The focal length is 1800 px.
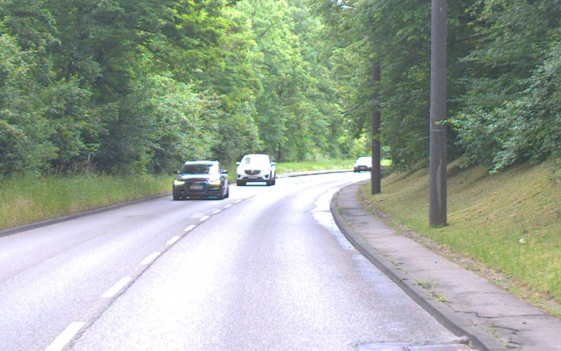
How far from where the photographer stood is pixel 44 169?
164ft

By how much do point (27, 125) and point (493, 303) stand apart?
25.0 meters

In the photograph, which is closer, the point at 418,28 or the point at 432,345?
the point at 432,345

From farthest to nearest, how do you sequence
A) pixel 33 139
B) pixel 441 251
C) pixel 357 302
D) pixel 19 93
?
pixel 33 139, pixel 19 93, pixel 441 251, pixel 357 302

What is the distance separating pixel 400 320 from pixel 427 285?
3538mm

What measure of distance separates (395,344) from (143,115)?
52.8 meters

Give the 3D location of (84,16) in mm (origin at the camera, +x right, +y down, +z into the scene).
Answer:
(-6589, -5317, 60633)

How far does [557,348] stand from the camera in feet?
45.3

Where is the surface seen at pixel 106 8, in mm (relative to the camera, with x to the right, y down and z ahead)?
(-6304, -5976, 65043)

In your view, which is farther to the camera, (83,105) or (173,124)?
(173,124)

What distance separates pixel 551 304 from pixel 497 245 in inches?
344

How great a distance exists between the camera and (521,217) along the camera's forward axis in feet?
102

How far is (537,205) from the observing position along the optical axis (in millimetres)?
31826

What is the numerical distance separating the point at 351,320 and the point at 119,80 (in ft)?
170

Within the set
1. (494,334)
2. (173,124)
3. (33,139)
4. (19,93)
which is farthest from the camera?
(173,124)

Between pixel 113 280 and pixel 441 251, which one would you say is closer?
pixel 113 280

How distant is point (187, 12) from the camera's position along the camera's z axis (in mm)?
62132

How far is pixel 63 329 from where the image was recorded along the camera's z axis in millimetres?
15903

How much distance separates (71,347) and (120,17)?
5100cm

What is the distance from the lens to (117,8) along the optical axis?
200 feet

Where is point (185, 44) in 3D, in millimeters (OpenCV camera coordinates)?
(-3847, -5269, 73189)

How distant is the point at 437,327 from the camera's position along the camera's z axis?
16659 mm

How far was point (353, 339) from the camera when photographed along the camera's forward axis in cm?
1537
